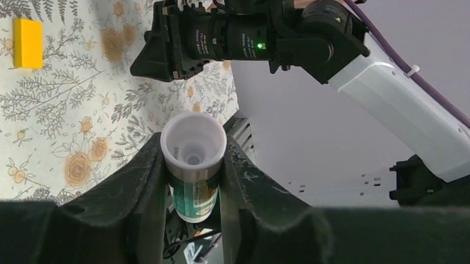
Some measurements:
> how long is the yellow block seen at (26, 28)
(in cm) A rough figure will do. Leave out the unit.
5
> the yellow block seen at (26, 28), width
(in cm) A rough figure will do. Leave out the unit.
3
> From where this photo was taken, how far away is the yellow block seen at (26, 28) (cm)? A rough figure will do. Leave out the unit.
38
